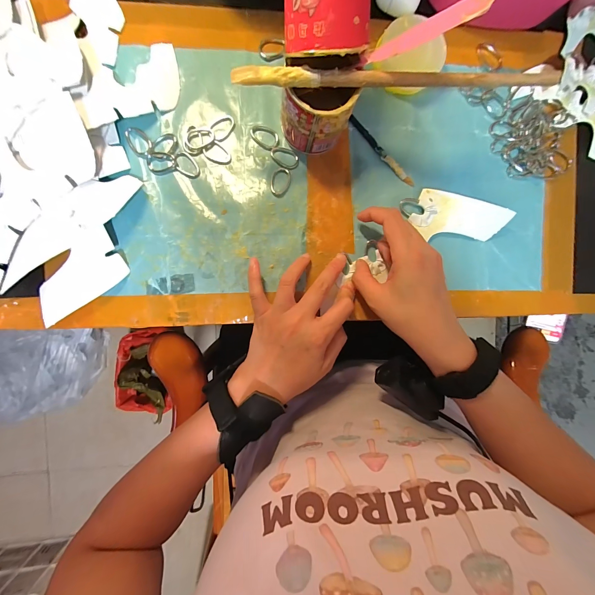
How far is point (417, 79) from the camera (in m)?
0.213
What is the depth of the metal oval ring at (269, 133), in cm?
28.1
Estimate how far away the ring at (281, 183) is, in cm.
28.4
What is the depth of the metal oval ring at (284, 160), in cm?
28.5
